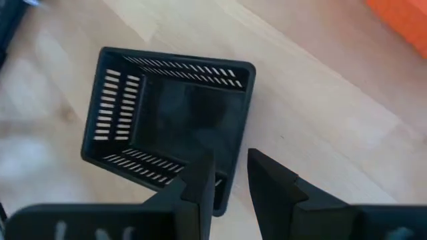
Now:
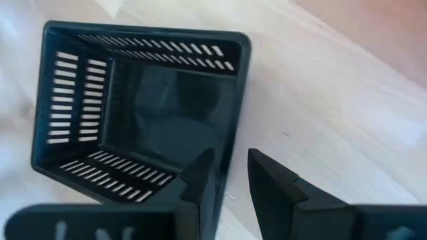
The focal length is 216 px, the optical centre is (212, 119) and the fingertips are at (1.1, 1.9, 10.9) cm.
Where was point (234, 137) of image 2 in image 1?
[241, 140]
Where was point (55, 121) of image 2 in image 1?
[100, 122]
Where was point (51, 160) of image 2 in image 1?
[96, 152]
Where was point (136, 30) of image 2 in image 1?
[171, 56]
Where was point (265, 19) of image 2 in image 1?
[267, 50]
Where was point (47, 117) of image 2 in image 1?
[96, 118]
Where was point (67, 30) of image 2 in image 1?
[117, 54]
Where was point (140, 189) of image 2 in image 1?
[166, 176]
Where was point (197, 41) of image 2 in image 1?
[217, 66]
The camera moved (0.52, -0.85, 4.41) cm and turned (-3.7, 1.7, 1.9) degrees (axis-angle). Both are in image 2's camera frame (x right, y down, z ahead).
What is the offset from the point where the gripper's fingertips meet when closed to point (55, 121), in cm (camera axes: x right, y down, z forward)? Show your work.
In image 1: (100, 122)
Lens distortion: small
With the camera's turn undone = (100, 122) rotated by (3.7, -1.7, -1.9) degrees = (92, 112)
Parallax in x = 92 - 55 = 37 px
Pixels from centre = 92 - 212 = -120 px
Depth = (focal length × move right - pixels from centre × move ahead) / parallax = (216 × 0.52 - (-120) × 4.41) / 37 = (112.32 - (-529.2)) / 37 = 641.52 / 37 = 17.3 cm
Right of the camera ≈ -12.8 cm
Down from the camera ≈ 0.1 cm
From the fingertips = (right, down, depth) - fingertips = (-12.8, 0.1, 17.3) - (1.1, 1.9, 10.9) = (-13.9, -1.8, 6.4) cm
Between the fingers? no
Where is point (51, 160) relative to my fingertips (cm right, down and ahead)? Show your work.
In image 1: (96, 152)
Lens distortion: small
With the camera's turn undone = (96, 152) rotated by (3.7, -1.7, -1.9) degrees = (90, 142)
Parallax in x = 90 - 51 = 39 px
Pixels from centre = 90 - 212 = -122 px
Depth = (focal length × move right - pixels from centre × move ahead) / parallax = (216 × 0.52 - (-122) × 4.41) / 39 = (112.32 - (-538.02)) / 39 = 650.34 / 39 = 16.7 cm
Right of the camera ≈ -12.7 cm
Down from the camera ≈ 3.2 cm
From the fingertips = (right, down, depth) - fingertips = (-12.7, 3.2, 16.7) - (1.1, 1.9, 10.9) = (-13.8, 1.3, 5.8) cm
Between the fingers? no
